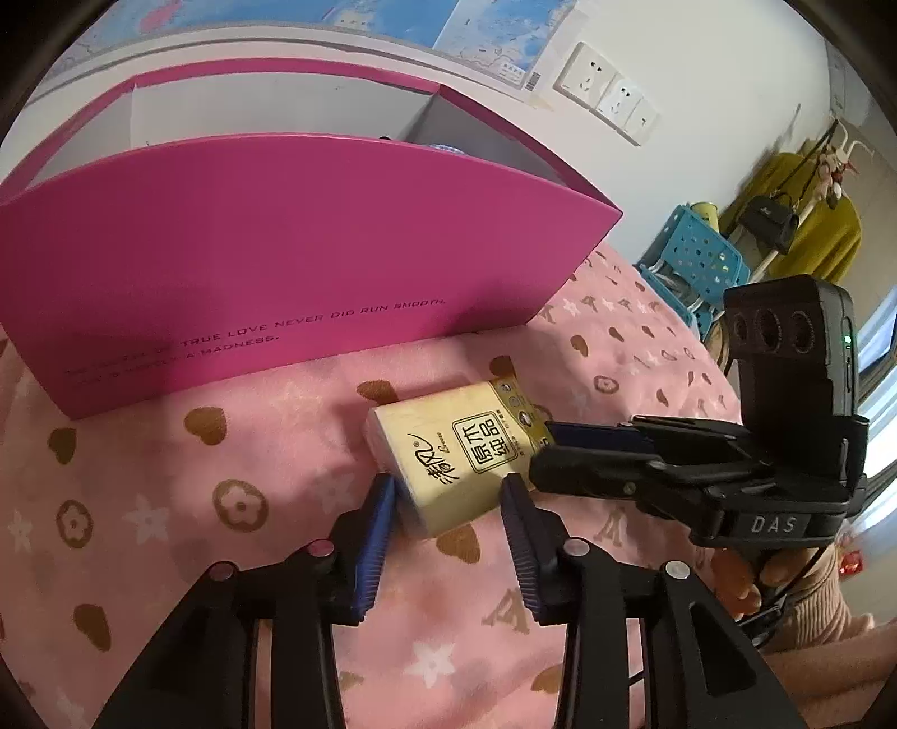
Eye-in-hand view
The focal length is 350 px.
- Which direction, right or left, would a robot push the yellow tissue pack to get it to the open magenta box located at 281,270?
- left
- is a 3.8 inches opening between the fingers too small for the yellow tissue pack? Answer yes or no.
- no
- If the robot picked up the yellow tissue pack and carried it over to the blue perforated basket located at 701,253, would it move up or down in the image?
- up
